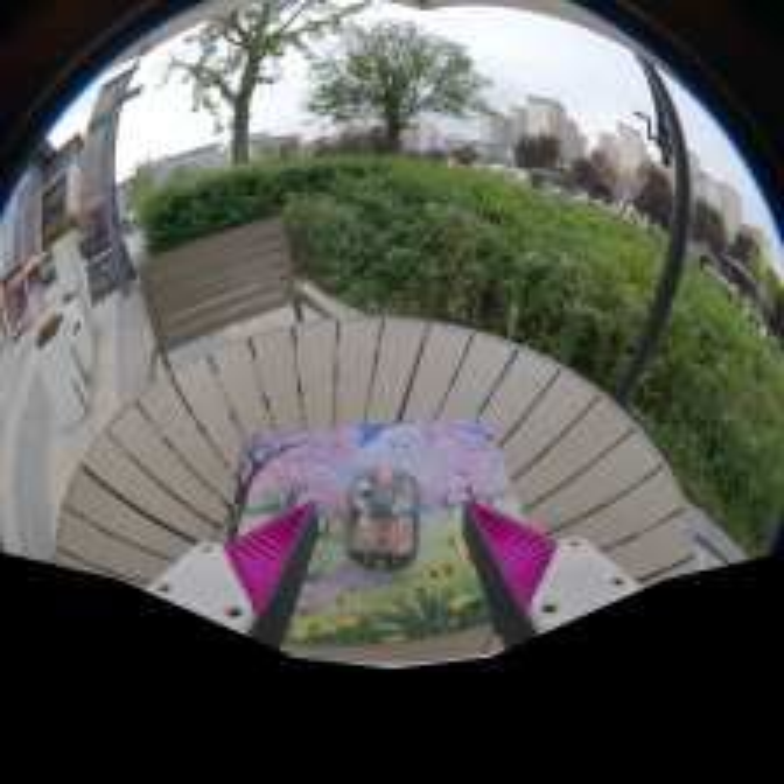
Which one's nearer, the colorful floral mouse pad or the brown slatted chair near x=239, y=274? the colorful floral mouse pad
